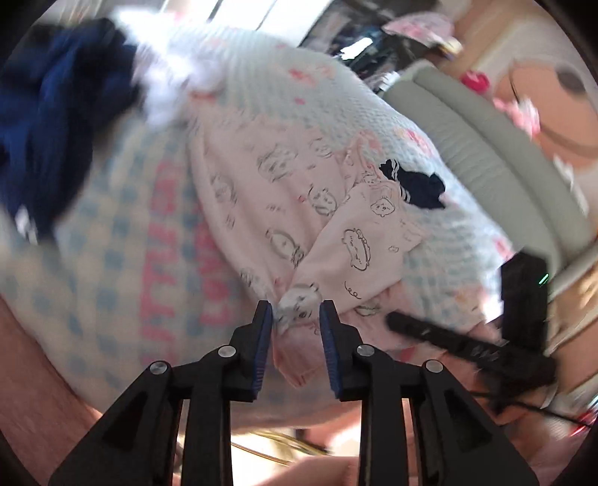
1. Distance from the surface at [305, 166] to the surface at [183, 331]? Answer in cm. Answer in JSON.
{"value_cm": 24.0}
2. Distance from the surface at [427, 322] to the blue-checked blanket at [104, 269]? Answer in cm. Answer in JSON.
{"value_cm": 25.0}
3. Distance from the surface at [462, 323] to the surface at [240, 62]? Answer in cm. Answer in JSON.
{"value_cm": 82.6}
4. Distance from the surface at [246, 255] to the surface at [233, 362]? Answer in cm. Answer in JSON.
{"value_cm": 10.5}
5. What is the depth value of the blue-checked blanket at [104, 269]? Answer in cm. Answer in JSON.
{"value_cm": 11.0}
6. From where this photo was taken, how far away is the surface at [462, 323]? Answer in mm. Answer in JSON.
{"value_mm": 291}
